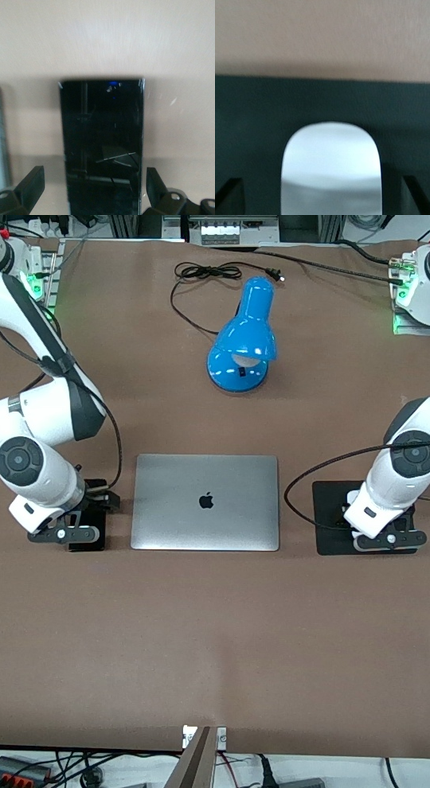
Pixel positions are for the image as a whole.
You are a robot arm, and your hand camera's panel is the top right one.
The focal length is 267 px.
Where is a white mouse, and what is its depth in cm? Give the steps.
Position in the image: (330, 177)
Edges: (281, 182), (381, 182)
Span in pixels = 381 − 281 = 100 px
Real span ≈ 5.8 cm
Depth = focal length × real span / span in pixels = 267 × 5.8 / 100 = 15.5 cm
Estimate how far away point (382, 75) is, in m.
0.162
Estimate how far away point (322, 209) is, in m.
0.151
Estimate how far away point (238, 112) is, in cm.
16.9
